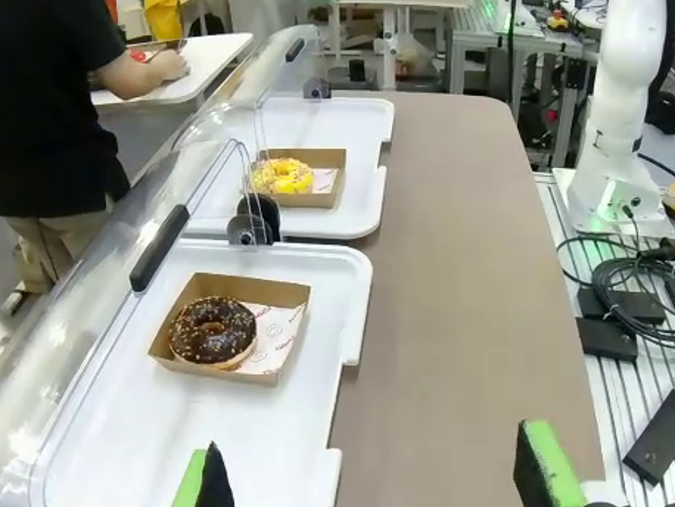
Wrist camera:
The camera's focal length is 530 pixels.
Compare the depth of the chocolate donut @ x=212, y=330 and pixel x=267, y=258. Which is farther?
pixel x=267, y=258
